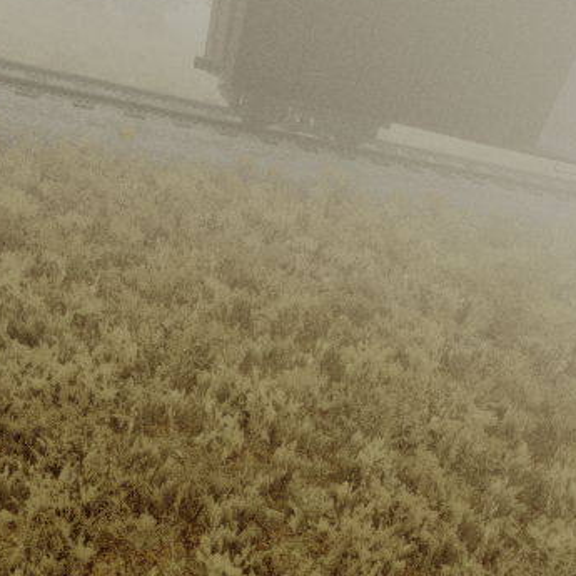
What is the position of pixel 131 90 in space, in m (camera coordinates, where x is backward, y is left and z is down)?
(-12.85, 3.67, -4.60)

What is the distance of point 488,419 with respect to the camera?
18.1 feet

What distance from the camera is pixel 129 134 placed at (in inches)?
407

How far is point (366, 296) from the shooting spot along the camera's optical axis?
750cm

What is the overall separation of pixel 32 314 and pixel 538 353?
6.36 meters

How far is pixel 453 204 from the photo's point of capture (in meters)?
12.8

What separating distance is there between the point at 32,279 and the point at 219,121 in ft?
24.2

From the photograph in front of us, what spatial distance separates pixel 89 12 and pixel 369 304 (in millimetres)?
27189

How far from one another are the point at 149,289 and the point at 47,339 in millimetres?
1216

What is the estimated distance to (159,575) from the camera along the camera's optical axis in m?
3.60

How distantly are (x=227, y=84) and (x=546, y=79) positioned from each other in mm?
7528

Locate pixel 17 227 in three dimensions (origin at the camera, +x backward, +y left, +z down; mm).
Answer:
(-6935, 3433, -753)

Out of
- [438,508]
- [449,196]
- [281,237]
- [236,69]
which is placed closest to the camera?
[438,508]

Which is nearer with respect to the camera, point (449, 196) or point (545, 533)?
point (545, 533)

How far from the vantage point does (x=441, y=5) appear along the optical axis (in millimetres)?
11168

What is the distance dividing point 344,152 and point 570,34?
18.8 ft

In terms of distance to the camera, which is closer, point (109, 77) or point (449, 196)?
point (449, 196)

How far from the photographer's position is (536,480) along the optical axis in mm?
5017

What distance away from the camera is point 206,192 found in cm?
935

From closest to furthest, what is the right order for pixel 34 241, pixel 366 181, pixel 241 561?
pixel 241 561, pixel 34 241, pixel 366 181

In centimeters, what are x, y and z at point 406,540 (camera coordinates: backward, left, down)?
(-413, -94, 200)

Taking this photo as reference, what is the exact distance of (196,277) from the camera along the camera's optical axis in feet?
21.2

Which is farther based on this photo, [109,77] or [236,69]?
[109,77]
